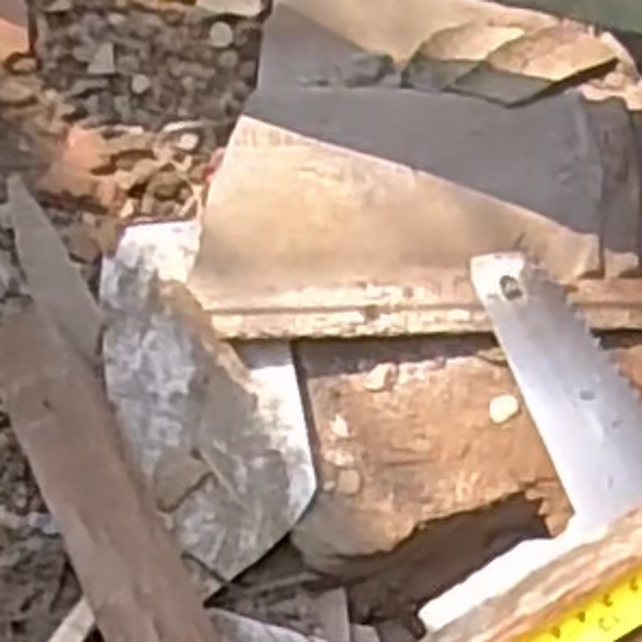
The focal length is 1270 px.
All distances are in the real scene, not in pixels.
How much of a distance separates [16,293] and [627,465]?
13.53 inches

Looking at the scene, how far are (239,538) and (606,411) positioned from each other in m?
0.208

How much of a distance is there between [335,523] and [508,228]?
0.622ft

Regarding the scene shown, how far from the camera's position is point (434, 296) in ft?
2.295

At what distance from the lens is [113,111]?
2.475ft

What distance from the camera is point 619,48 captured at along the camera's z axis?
30.12 inches

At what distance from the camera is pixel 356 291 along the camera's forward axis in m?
0.694

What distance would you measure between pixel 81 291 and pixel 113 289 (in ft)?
0.057

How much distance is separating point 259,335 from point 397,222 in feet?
0.322

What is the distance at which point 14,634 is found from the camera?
65.9 cm

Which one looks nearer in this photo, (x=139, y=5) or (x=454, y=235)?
(x=454, y=235)

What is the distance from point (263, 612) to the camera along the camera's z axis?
0.696 metres

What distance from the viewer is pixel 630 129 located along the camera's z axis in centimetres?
72.4

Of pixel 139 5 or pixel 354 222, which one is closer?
pixel 354 222

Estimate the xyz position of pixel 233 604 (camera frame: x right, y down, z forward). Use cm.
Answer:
(-4.8, 15.5, 69.3)

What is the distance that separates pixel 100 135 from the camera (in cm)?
74.7

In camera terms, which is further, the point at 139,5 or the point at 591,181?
the point at 139,5

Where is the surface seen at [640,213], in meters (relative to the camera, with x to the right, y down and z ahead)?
(0.182, -0.061, 0.711)

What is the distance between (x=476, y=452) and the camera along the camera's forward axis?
696 mm

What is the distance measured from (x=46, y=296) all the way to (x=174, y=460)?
0.382 feet

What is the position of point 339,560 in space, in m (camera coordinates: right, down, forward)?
(0.010, 0.129, 0.678)
